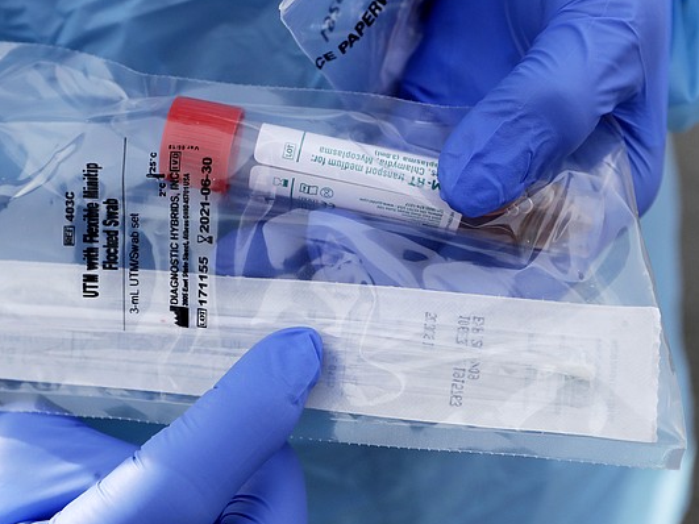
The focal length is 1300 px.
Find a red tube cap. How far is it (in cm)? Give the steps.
Pixel: (199, 141)
Opposite edges: (195, 187), (203, 100)
Apparent size = √((203 − 195)² + (187 − 100)²) = 87 px
Physical size ≈ 2.0 cm
Distance from the camera = focal length × physical size ÷ apparent size = 1300 × 2.0 ÷ 87 = 29.9 cm
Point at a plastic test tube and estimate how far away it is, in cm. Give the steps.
Pixel: (338, 175)
Opposite edges: (165, 132), (552, 227)
Apparent size = √((552 − 165)² + (227 − 132)²) = 398 px
Physical size ≈ 9.3 cm
Distance from the camera = focal length × physical size ÷ apparent size = 1300 × 9.3 ÷ 398 = 30.4 cm
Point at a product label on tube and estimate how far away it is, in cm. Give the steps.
Pixel: (349, 177)
Opposite edges: (254, 153), (457, 213)
Apparent size = √((457 − 254)² + (213 − 153)²) = 212 px
Physical size ≈ 4.9 cm
Distance from the camera = focal length × physical size ÷ apparent size = 1300 × 4.9 ÷ 212 = 30.0 cm
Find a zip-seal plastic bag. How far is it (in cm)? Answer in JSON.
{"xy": [212, 258], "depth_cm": 30.4}
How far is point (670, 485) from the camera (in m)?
0.38
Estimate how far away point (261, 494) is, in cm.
30.6
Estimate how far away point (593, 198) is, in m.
0.30
